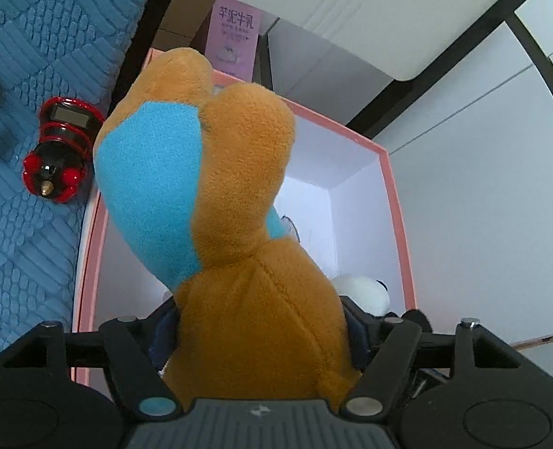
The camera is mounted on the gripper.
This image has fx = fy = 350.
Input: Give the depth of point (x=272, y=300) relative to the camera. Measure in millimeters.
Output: Depth: 117 mm.
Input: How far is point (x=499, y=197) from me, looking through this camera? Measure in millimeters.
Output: Estimated at 427 mm.
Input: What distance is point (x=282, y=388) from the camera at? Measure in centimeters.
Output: The depth is 11 cm.
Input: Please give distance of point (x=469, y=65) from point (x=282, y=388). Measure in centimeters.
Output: Around 60 cm, point to point.
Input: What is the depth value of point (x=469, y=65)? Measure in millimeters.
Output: The depth is 495 mm.
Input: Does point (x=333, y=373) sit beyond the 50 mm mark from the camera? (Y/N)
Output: Y
